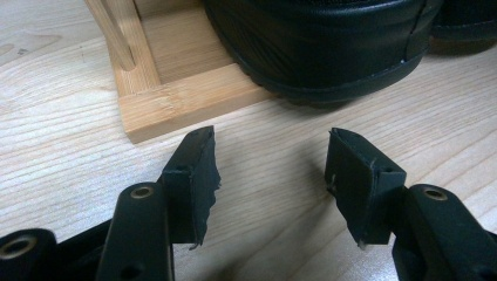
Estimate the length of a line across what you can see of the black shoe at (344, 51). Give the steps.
Real size ≈ 8.2 cm
Edges: (230, 51), (424, 51)
Size in pixels = 424 - 230 = 194 px
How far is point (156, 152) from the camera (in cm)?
11.3
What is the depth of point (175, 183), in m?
0.067
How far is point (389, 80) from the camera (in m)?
0.099
